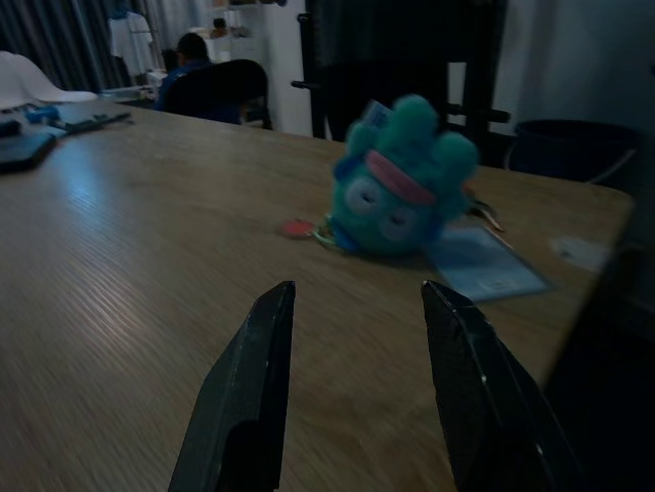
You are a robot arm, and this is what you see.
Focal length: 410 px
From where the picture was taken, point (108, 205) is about 17 inches away.
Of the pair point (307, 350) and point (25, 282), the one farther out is point (25, 282).
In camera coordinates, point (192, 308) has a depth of 10 inches.
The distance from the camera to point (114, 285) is 11 inches.
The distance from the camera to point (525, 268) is 11 inches.
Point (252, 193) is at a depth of 17 inches.
